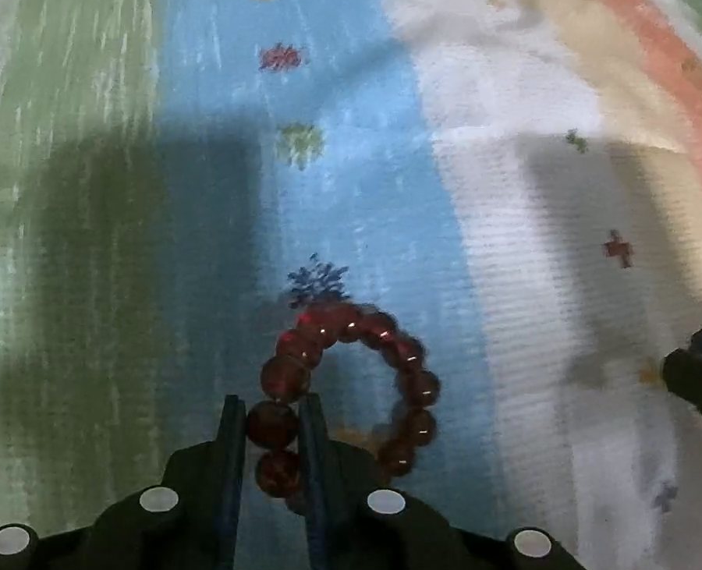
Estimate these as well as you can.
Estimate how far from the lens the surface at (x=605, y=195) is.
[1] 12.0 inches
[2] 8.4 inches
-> 2
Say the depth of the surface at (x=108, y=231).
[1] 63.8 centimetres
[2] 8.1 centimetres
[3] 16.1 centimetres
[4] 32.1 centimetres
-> 3
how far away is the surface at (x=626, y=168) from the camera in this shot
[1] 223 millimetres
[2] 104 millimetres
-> 1
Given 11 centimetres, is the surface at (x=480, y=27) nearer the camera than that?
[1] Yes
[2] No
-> 2
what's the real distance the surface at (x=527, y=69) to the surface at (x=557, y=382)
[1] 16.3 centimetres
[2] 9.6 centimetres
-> 1
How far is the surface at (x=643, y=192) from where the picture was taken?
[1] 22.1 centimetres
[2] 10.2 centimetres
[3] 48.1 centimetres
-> 1
